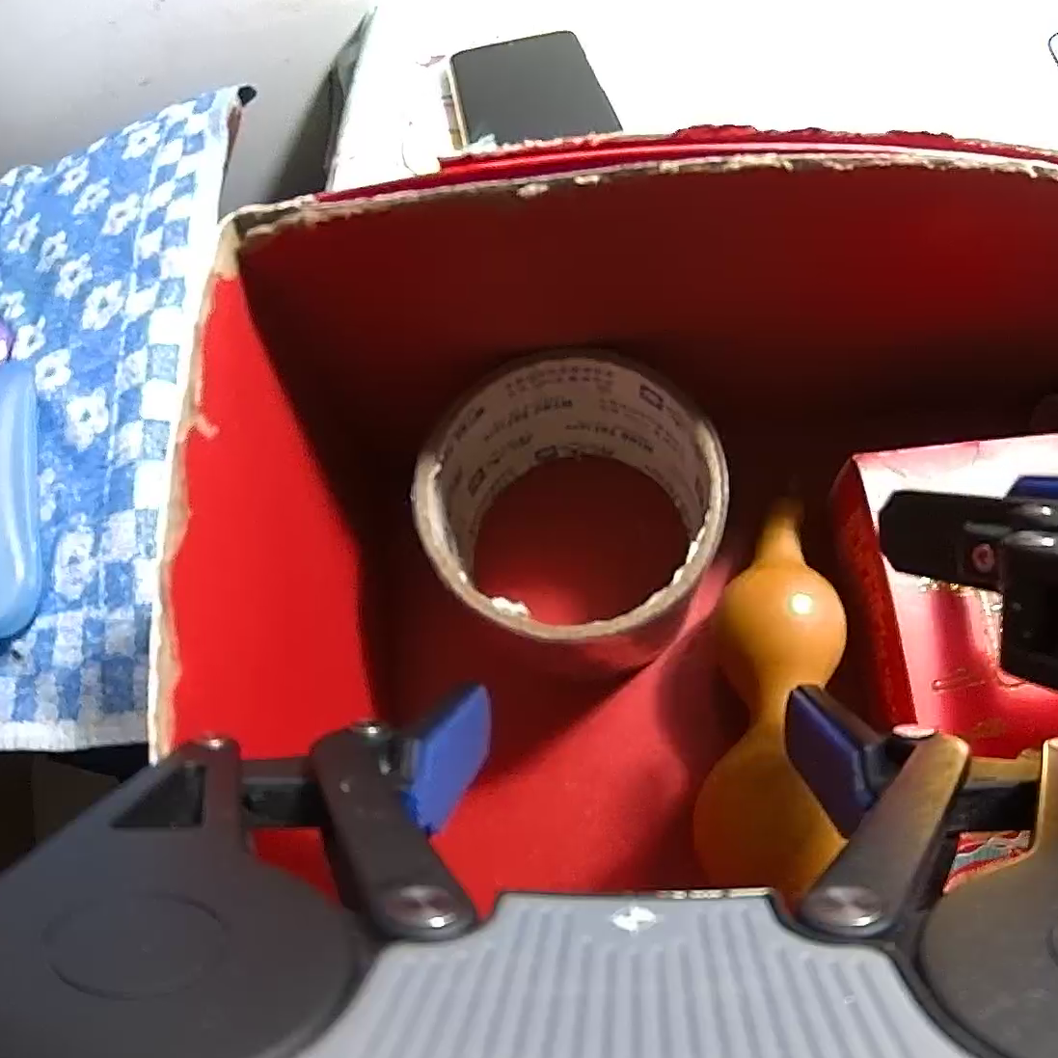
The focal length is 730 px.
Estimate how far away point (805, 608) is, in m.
0.198
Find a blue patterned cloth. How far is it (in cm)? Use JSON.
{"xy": [89, 252], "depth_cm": 32.0}
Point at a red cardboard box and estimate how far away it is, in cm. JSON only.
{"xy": [839, 296], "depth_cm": 18.7}
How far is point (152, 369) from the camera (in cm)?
28.5
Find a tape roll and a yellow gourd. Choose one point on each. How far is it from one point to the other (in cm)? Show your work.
Tape roll: pixel (566, 404), depth ≈ 21.9 cm
Yellow gourd: pixel (780, 627), depth ≈ 19.6 cm
Offset across the image ≈ 8.9 cm
Depth offset = 21.9 − 19.6 = 2.3 cm
Total distance = √(offset across the image² + depth offset²) = √(8.9² + 2.3²) = 9.2 cm
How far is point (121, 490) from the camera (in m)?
0.265
